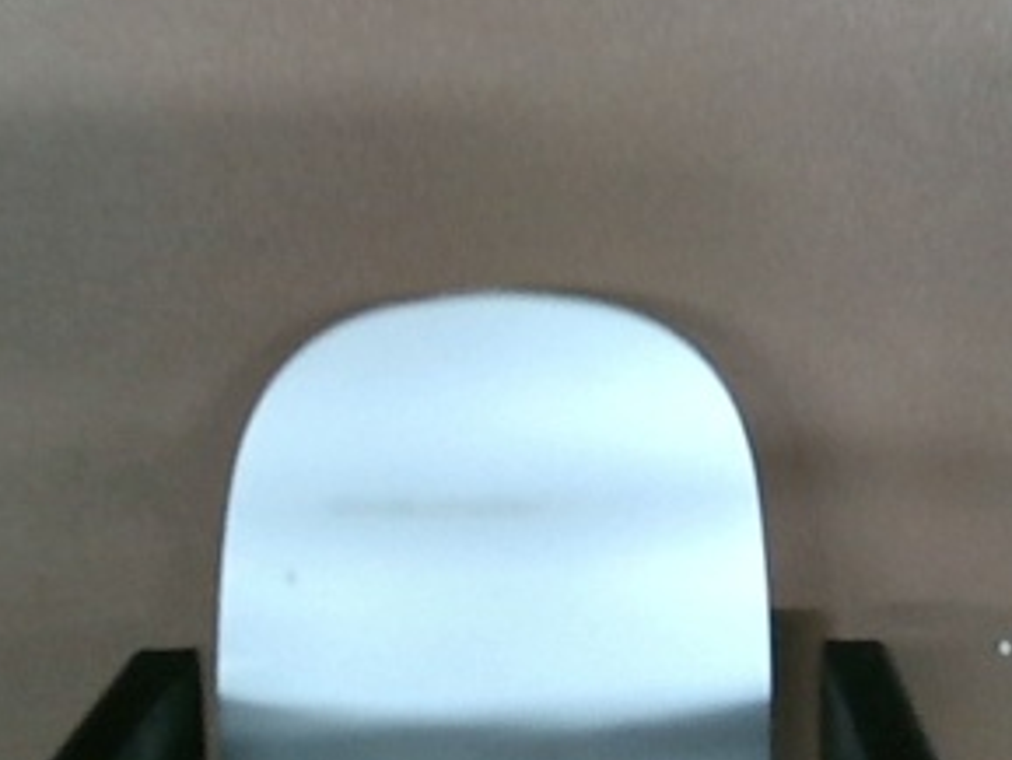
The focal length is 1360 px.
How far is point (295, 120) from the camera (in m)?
0.152
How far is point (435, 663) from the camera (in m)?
0.142
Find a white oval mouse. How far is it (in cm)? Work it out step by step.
Position in the image: (491, 625)
Opposite edges: (218, 651), (768, 651)
Span in the image = 768 − 218 = 550 px
Physical span ≈ 5.8 cm
Distance from the camera = focal length × physical span ÷ span in the image = 1360 × 5.8 ÷ 550 = 14.3 cm
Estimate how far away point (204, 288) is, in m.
0.153
